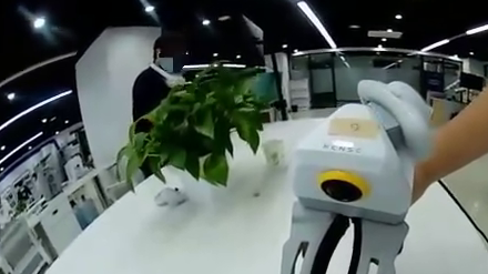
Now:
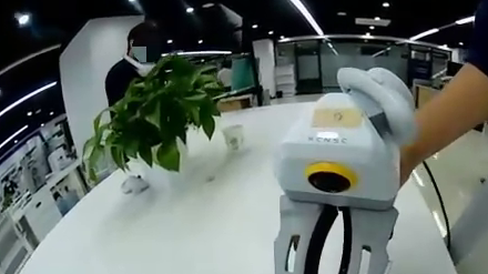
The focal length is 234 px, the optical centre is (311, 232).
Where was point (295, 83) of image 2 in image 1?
[309, 97]
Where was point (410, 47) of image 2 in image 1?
[422, 58]
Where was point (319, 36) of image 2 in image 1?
[333, 49]
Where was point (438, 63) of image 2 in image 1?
[450, 74]
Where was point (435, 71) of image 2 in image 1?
[447, 82]
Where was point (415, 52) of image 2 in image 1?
[427, 64]
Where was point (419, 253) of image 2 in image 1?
[472, 266]
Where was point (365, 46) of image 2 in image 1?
[377, 58]
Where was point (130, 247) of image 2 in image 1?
[178, 263]
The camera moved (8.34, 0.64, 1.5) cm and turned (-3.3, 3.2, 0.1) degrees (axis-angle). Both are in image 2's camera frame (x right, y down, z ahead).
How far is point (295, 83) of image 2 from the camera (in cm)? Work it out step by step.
Match in image 1: (309, 97)
Lens distortion: too large to triangulate
Estimated depth ≈ 525.3 cm
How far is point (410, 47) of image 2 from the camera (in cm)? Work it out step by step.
Match in image 1: (422, 58)
Lens distortion: too large to triangulate
Estimated depth ≈ 415.9 cm
